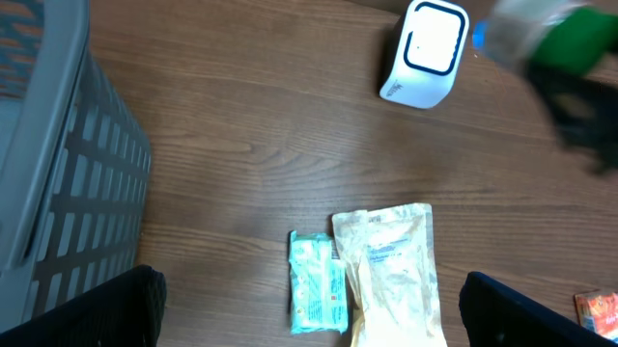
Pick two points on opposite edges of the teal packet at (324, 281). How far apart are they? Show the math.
Physical size ≈ 6.7 cm
Edges: (290, 282), (343, 281)
Size in the image = √((343 - 290)² + (282 - 281)²) = 53 px
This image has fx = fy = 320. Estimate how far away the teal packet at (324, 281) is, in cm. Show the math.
Depth = focal length · physical size / size in the image = 320 · 6.7 / 53 = 40.5 cm
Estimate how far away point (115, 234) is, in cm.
27.7
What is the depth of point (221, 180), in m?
0.417
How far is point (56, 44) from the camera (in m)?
0.138
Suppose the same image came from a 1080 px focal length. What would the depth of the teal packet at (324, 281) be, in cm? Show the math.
Depth = focal length · physical size / size in the image = 1080 · 6.7 / 53 = 136.5 cm
